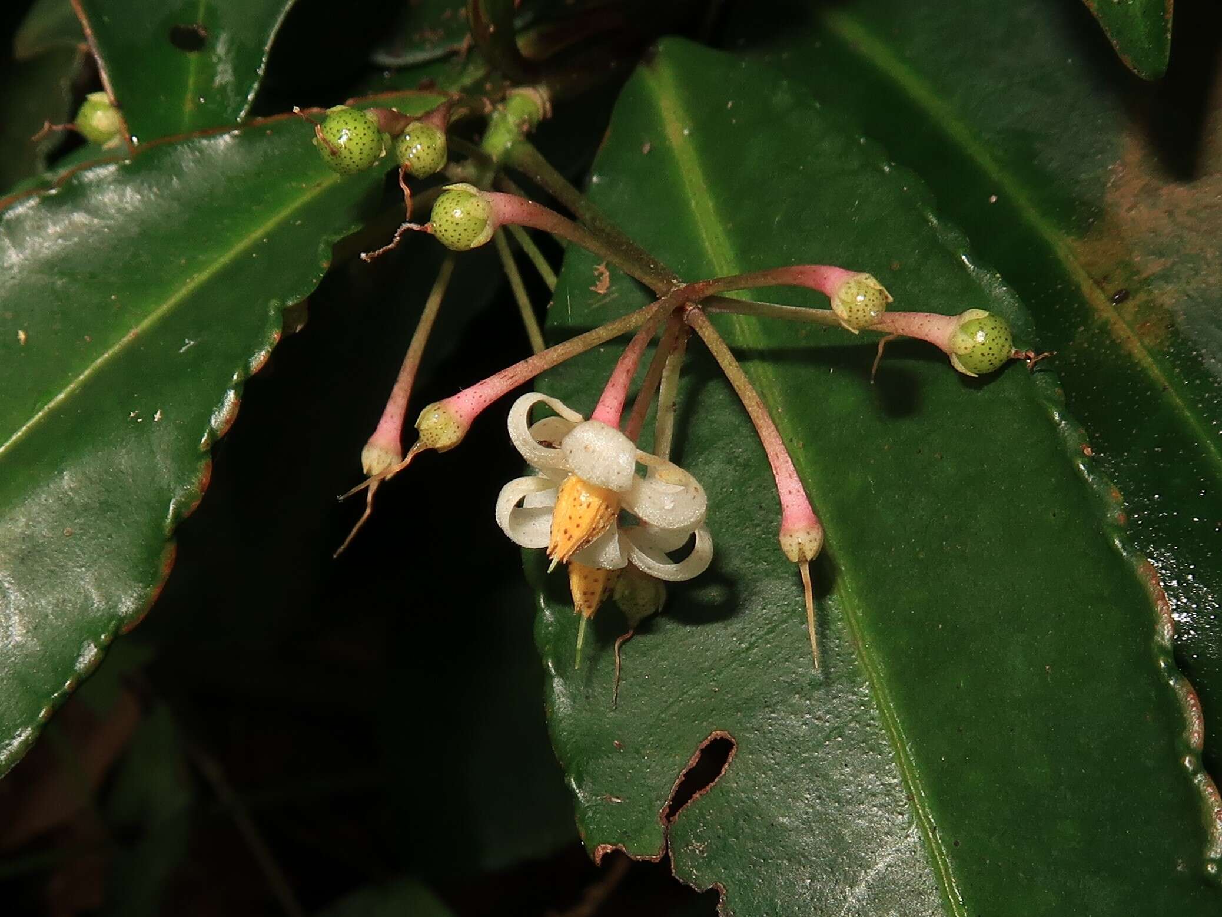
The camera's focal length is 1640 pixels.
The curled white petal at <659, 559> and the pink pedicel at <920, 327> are 0.020 m apart.
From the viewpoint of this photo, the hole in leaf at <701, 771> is 0.109 m away.
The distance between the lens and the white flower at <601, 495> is 0.092 m.
